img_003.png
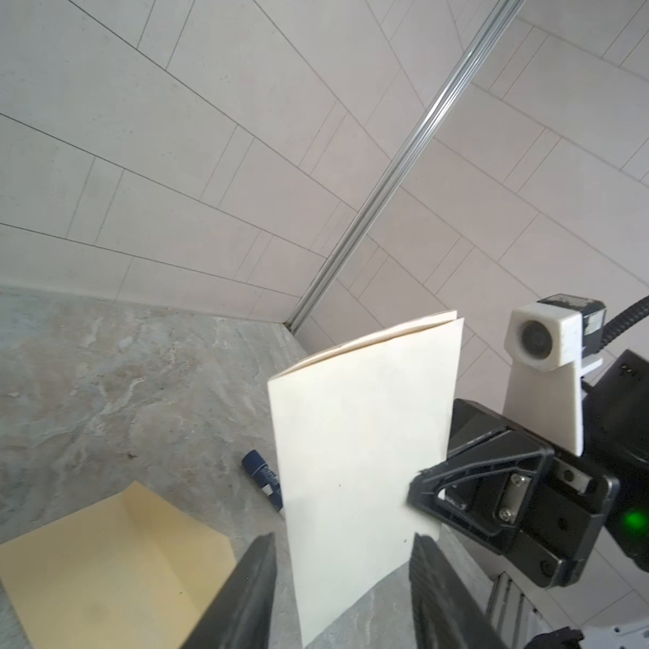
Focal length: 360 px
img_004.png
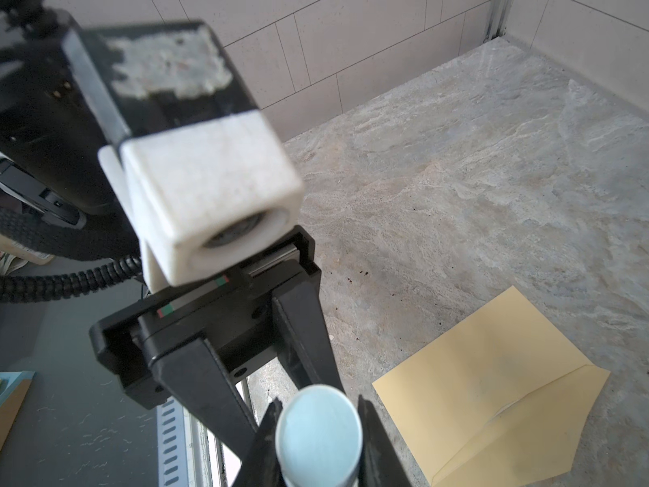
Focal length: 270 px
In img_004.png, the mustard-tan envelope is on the right.
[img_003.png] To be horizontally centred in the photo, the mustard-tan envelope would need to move right.
